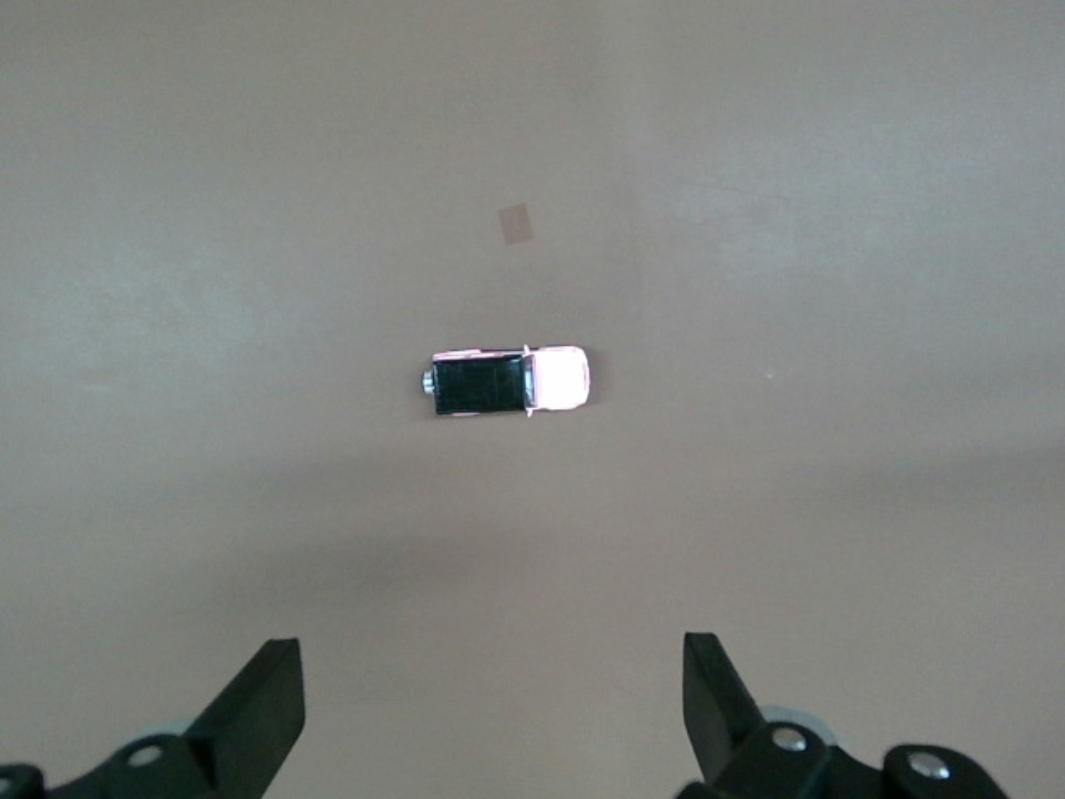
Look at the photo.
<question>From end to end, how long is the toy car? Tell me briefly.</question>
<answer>Roughly 13.6 cm.</answer>
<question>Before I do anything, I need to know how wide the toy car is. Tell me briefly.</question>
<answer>4.8 cm, roughly.</answer>
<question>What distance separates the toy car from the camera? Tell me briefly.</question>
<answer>Somewhere near 52.2 cm.</answer>
